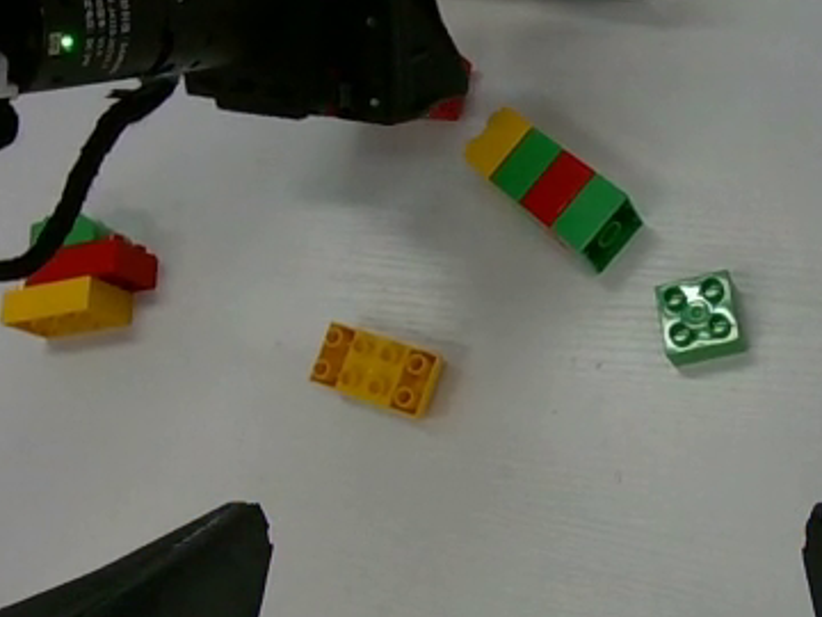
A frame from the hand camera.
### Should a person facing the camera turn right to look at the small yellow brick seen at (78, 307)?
yes

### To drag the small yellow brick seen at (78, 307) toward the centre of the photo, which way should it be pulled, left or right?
right

